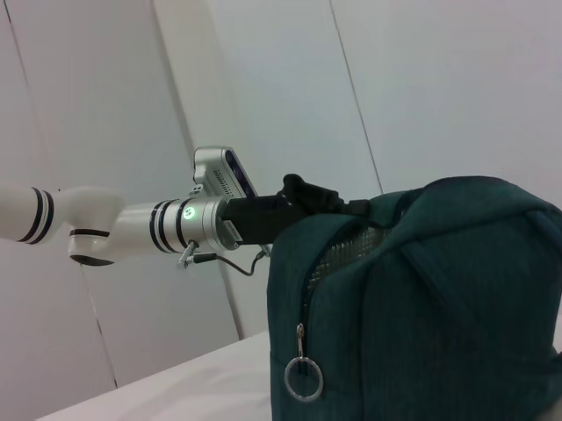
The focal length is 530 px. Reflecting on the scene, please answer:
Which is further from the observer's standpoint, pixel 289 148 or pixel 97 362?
pixel 97 362

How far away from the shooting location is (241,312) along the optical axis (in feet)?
4.926

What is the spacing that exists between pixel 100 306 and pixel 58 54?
2.269 feet

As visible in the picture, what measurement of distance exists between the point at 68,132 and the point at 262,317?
2.368 ft

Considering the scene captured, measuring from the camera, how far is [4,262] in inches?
54.55

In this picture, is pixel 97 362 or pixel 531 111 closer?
pixel 531 111

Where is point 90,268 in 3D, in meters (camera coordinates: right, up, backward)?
(-0.532, -0.151, -1.451)

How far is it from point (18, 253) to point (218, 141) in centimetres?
60.5

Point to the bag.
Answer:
[421, 307]

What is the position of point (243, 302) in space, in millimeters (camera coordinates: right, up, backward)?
(-119, -245, -1462)

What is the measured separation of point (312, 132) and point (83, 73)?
830mm

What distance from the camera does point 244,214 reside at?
581 mm

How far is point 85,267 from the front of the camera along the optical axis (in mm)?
1447

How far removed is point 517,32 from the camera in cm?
57.6

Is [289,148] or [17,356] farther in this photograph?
[17,356]

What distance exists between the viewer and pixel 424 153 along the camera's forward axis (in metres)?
0.733

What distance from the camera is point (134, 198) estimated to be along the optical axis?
1489mm

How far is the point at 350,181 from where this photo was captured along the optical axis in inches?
34.80
